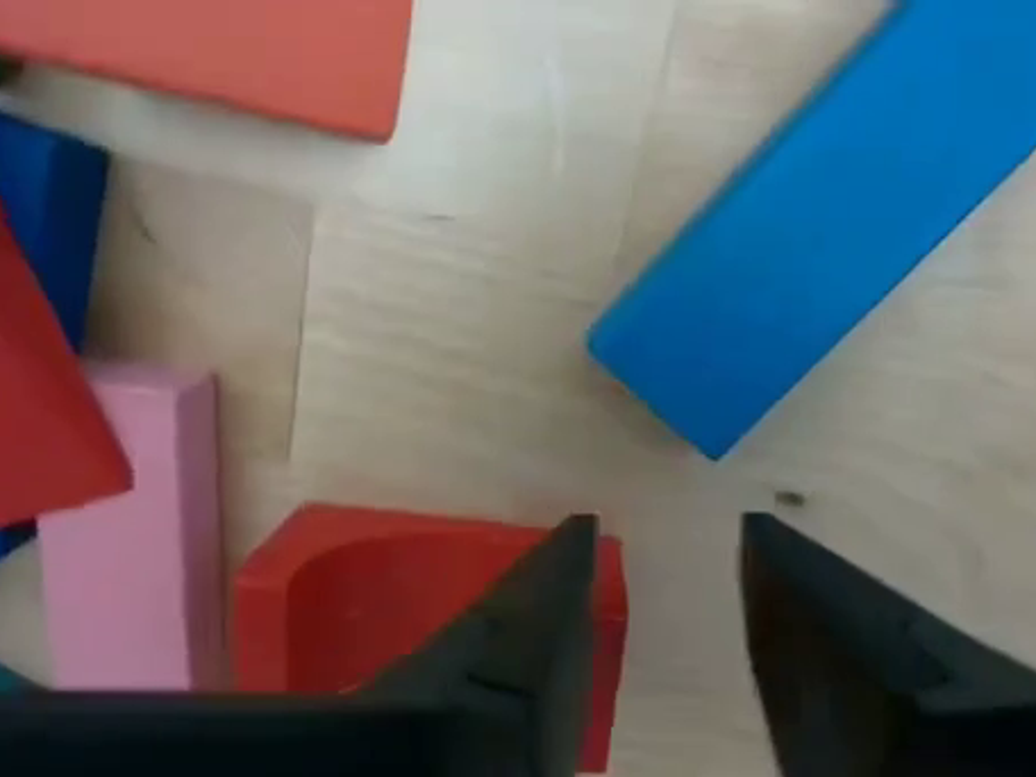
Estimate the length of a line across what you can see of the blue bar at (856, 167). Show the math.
Physical span ≈ 3.0 cm
Endpoints: (799, 110), (936, 246)
Span in pixels = √((936 − 799)² + (246 − 110)²) = 193 px
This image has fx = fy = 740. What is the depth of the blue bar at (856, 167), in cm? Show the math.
Depth = focal length × physical span ÷ span in pixels = 740 × 3.0 ÷ 193 = 11.5 cm
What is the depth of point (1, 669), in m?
0.145
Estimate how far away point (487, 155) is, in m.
0.122
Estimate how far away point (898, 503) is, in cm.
14.1
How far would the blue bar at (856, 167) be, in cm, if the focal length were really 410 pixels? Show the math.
Depth = focal length × physical span ÷ span in pixels = 410 × 3.0 ÷ 193 = 6.4 cm
